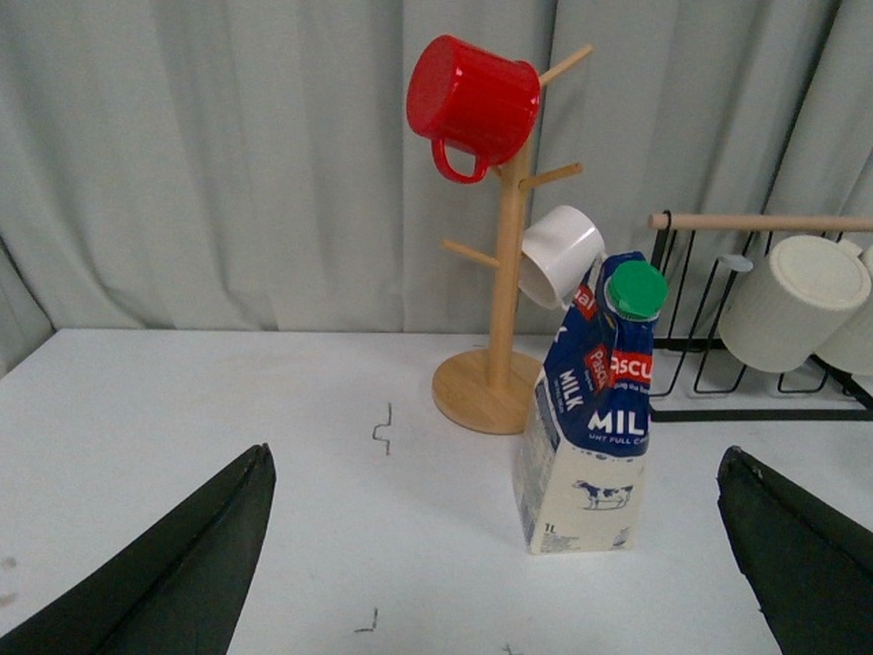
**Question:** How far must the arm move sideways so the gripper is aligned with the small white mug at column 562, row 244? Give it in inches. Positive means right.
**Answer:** 3.8

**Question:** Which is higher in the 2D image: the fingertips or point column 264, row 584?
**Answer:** The fingertips

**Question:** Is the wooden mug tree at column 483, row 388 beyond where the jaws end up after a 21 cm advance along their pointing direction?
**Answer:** Yep

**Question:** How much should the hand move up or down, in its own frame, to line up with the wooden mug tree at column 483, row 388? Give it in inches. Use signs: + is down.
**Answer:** 9.1

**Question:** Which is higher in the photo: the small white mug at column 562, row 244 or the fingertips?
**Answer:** The small white mug at column 562, row 244

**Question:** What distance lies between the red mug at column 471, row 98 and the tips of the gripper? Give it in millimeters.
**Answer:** 297

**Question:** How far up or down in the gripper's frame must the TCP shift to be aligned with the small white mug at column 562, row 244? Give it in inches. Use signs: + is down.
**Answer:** 3.6

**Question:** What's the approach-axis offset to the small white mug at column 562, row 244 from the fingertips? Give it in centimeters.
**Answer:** 35.2

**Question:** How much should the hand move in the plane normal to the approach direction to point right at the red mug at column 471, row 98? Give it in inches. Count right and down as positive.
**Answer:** [0.5, -1.1]

